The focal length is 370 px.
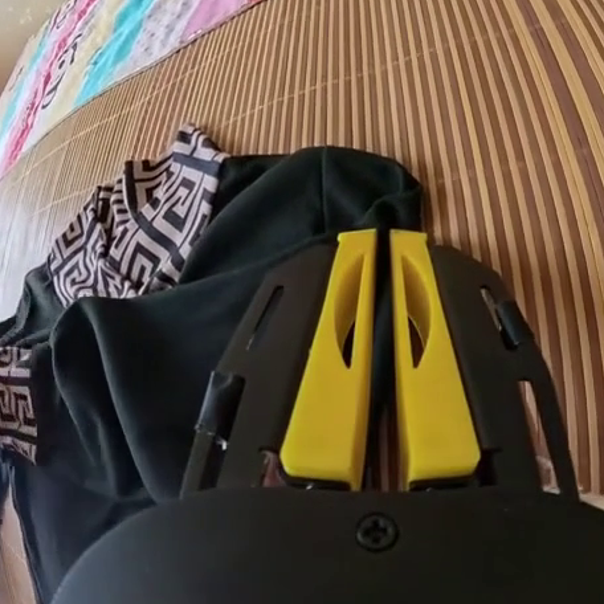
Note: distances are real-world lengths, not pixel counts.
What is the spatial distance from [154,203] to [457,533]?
316mm

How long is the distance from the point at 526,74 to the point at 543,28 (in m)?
0.043

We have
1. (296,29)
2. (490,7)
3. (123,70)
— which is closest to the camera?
(490,7)

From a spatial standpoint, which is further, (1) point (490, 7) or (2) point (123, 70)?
(2) point (123, 70)

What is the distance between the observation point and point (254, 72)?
28.0 cm

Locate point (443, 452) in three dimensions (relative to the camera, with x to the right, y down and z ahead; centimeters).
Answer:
(2.5, 2.9, 6.4)

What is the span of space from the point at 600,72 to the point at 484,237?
0.405ft

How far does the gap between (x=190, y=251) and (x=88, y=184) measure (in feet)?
0.857

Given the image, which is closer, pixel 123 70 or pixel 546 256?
pixel 546 256

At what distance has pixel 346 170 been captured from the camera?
193 mm

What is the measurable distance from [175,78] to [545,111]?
0.363 m

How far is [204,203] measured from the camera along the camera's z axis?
0.851ft

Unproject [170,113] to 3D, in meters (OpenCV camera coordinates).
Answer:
(-0.139, -0.182, 0.335)

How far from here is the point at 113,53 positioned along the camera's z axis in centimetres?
49.2

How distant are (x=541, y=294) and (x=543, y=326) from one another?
0.048 feet

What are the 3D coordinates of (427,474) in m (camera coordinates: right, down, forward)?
(0.022, 0.032, 0.063)

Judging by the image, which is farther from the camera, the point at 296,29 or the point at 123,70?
the point at 123,70

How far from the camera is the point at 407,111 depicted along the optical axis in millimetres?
198

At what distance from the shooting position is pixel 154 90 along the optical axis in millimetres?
372

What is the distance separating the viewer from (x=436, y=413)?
0.223 feet

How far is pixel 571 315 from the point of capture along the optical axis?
13.6 cm

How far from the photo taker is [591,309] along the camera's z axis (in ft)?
0.431

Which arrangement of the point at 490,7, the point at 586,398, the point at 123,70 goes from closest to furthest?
the point at 586,398 < the point at 490,7 < the point at 123,70
